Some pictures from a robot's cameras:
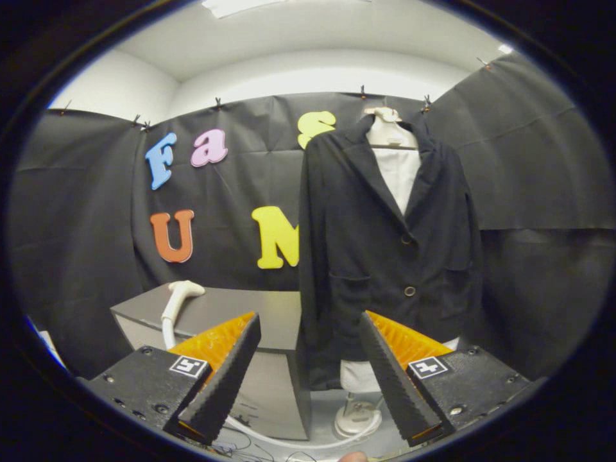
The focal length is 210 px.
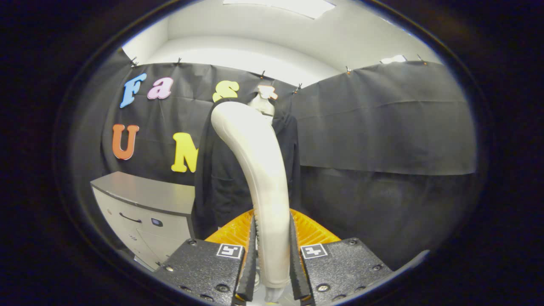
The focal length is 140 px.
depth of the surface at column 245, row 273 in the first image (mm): 933
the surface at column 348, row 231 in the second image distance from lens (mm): 391
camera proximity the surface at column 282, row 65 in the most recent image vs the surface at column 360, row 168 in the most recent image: surface at column 360, row 168 in the most recent image
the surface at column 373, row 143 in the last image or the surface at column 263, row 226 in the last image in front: surface at column 263, row 226 in the last image
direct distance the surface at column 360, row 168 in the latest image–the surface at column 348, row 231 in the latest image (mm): 288
